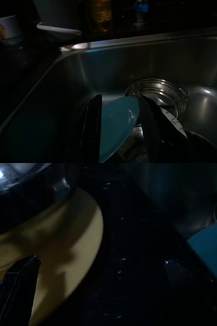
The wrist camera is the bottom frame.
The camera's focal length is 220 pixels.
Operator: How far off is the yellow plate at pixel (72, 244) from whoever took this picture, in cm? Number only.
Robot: 16.2
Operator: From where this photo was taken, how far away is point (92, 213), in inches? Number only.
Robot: 7.3
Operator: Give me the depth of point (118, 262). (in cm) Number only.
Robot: 16.0
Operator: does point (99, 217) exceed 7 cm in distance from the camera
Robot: yes
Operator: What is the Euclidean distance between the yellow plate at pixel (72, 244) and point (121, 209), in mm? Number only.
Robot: 79
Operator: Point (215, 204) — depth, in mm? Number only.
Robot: 503
